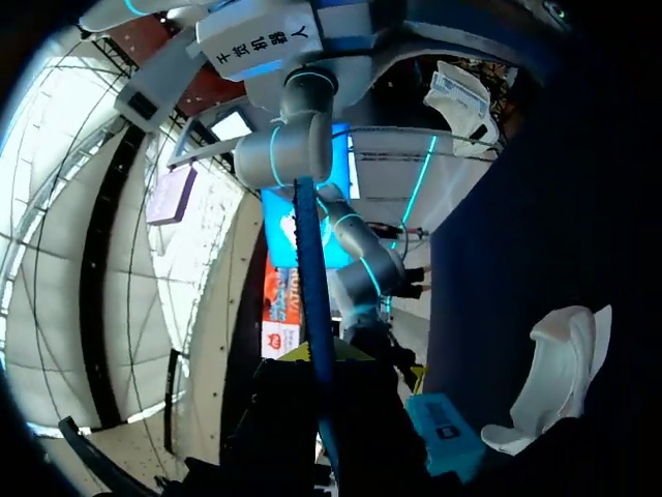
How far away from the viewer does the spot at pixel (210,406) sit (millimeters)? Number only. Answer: 3989
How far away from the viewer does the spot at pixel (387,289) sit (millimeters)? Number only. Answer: 469
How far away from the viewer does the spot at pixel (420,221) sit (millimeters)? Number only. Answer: 4156
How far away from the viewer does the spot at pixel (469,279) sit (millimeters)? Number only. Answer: 537
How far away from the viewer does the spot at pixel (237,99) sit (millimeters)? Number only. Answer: 1984
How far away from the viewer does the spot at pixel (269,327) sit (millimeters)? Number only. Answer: 6667
